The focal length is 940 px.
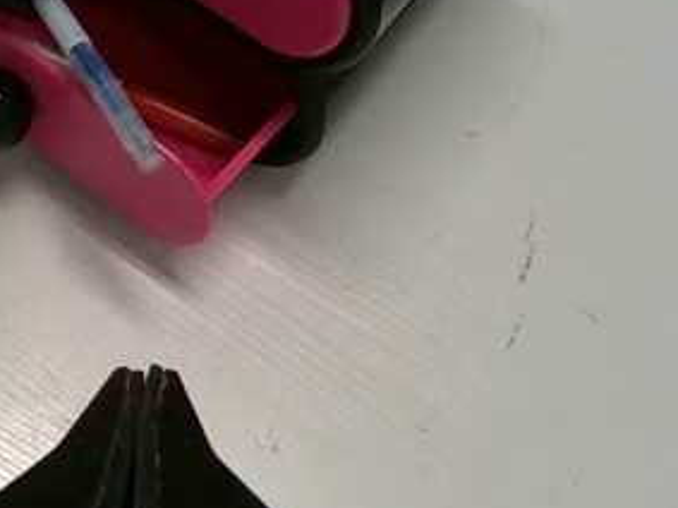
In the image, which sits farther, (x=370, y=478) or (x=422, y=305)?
(x=422, y=305)

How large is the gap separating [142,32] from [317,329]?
0.467 feet

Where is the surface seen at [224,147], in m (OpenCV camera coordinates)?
(-0.046, -0.042, 0.370)

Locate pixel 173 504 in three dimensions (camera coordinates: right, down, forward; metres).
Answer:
(-0.016, 0.024, 0.089)

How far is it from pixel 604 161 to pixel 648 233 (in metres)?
0.040

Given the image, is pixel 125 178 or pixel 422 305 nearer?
pixel 125 178

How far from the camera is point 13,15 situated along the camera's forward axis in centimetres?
31.8

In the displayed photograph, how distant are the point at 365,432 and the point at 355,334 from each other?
0.040 m

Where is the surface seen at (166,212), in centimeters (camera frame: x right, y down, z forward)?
(-6.3, -1.5, 34.0)

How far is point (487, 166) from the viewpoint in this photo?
1.440 ft

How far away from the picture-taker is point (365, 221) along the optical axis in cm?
40.1

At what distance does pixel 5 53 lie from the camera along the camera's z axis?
1.072 ft

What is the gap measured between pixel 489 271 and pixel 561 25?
16.4 cm

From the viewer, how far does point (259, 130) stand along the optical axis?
0.367 meters

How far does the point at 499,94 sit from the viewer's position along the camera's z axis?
46.4cm

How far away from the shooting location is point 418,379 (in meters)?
0.370

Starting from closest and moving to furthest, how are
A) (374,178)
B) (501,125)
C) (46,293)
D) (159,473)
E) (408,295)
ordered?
(159,473), (46,293), (408,295), (374,178), (501,125)

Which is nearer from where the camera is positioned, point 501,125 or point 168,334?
point 168,334

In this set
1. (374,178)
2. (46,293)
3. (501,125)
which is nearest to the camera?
(46,293)

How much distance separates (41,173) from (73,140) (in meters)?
0.029

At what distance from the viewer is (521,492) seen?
36.1 cm

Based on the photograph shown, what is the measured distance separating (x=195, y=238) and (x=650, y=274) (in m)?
0.210

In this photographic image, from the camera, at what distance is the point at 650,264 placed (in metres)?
0.440
